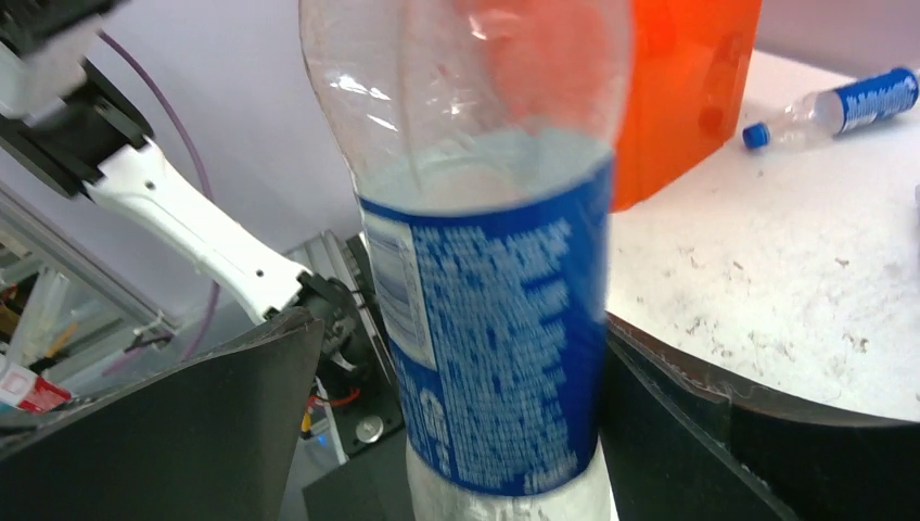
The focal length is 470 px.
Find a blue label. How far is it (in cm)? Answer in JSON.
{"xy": [489, 279], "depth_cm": 8.3}
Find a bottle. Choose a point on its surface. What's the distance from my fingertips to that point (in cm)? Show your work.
Where the fingertips would meet: at (447, 317), depth ≈ 14.9 cm
Bottle: at (847, 107), depth ≈ 54.4 cm
Forward = object depth - fingertip depth = 54.4 - 14.9 = 39.5 cm
Right of the fingertips ≈ 46.0 cm
Down from the fingertips ≈ -19.6 cm
Straight-line distance = √(forward² + right² + down²) = √(39.5² + 46.0² + (-19.6)²) = 63.7 cm
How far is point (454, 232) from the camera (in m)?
0.079
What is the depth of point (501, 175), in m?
0.082
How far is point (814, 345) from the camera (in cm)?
42.1
